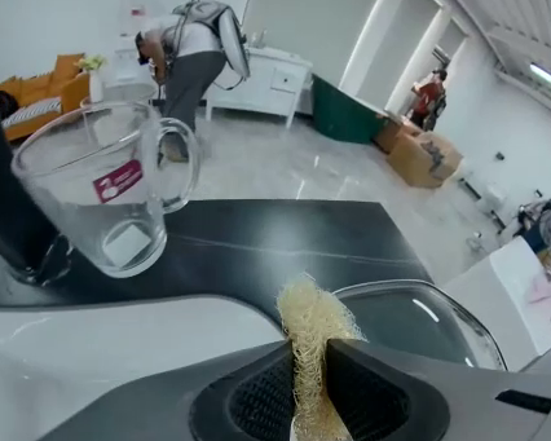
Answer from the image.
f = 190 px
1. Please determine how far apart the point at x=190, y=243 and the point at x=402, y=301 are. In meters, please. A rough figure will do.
About 0.20 m.
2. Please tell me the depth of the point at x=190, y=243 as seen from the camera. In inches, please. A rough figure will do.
About 6 in.
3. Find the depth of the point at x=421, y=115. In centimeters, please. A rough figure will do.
About 281 cm.
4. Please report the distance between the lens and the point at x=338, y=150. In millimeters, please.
About 2284 mm.
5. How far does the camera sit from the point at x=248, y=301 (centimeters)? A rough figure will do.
About 14 cm.
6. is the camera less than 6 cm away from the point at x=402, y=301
No.
